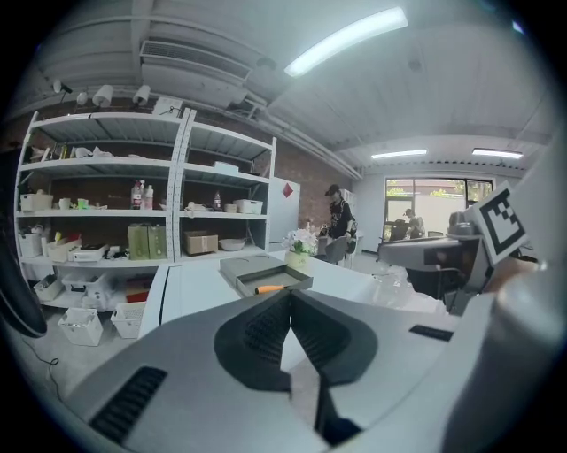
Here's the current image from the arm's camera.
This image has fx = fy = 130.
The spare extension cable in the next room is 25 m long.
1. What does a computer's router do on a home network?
A router passes data between the devices on the home network and the internet.
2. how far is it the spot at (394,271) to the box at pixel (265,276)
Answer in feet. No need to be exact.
Around 11 feet.
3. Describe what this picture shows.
A wide-angle view past a gripper's dark jaws shows a white tabletop with an open grey box and a flower pot, with storage shelves and people in the room behind.
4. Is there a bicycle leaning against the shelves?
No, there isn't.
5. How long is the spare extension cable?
The spare extension cable is 25 m long.
